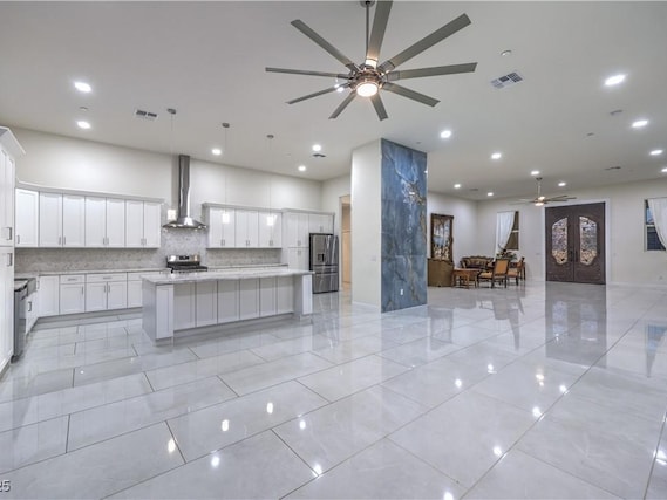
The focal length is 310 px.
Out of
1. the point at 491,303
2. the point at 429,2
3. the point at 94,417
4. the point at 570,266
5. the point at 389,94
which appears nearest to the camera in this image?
the point at 94,417

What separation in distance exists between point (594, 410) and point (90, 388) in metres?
4.27

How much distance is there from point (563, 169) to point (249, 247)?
28.3 feet

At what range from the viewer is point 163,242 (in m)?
6.74

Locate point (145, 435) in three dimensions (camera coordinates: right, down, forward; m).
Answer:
(-1.29, 1.27, 2.09)

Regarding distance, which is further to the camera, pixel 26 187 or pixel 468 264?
pixel 468 264

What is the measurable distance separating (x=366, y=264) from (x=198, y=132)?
4.08m

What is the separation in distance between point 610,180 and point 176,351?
12913 mm

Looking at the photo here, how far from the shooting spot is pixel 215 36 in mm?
3166

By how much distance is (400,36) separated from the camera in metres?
3.24

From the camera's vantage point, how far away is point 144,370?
3.18m

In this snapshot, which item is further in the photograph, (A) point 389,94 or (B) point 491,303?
(B) point 491,303

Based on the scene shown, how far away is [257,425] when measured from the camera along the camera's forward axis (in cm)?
224

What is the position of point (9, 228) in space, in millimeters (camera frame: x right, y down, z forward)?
(-3386, -219, 3127)

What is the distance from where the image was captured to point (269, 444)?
79.9 inches

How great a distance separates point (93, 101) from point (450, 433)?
5922 millimetres

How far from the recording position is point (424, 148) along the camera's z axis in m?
6.94

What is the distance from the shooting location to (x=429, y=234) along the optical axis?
11970 millimetres

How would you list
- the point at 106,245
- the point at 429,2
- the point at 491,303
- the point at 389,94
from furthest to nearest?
the point at 491,303 → the point at 106,245 → the point at 389,94 → the point at 429,2

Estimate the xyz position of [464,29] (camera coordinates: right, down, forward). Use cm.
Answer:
(128, -217, 317)

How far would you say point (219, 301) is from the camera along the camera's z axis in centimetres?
460

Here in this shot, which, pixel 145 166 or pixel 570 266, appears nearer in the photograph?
pixel 145 166

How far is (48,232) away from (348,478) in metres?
6.33
